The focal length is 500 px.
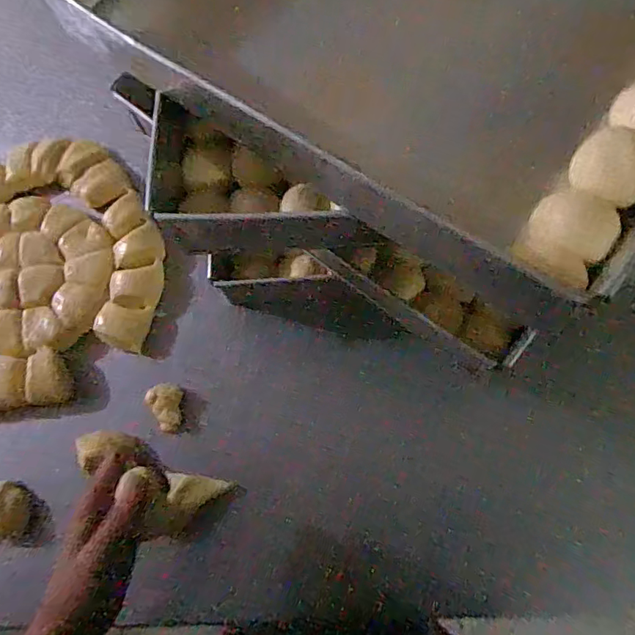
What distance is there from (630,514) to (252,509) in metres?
0.292

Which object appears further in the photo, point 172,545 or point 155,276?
point 155,276

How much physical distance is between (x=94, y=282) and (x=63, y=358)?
8.2cm

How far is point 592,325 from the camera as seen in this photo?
1.185 feet

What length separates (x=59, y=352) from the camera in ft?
1.624

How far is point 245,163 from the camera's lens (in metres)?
0.382

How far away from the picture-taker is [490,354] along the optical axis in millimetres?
395

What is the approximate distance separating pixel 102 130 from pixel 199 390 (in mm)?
372

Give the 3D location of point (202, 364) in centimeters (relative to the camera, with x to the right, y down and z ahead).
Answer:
(-11.5, 4.7, 50.2)

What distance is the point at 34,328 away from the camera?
1.626 feet

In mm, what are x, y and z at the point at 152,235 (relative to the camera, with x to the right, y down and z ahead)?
(-172, -85, 520)

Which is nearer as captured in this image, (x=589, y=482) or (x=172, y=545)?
(x=589, y=482)

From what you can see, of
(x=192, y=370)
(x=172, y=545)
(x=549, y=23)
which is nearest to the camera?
(x=172, y=545)

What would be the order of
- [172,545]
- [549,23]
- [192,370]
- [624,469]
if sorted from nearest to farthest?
[624,469]
[172,545]
[192,370]
[549,23]

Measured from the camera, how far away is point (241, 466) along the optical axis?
467 mm

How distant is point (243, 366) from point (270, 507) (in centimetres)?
13.2

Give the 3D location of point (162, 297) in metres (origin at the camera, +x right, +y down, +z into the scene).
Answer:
(-0.160, -0.021, 0.518)

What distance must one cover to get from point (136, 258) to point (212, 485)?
241mm

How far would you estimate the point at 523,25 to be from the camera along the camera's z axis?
564mm

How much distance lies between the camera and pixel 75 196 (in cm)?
55.9

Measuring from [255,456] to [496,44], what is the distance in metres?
0.530

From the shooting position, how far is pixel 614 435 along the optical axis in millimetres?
346

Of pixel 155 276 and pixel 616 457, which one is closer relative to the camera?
pixel 616 457
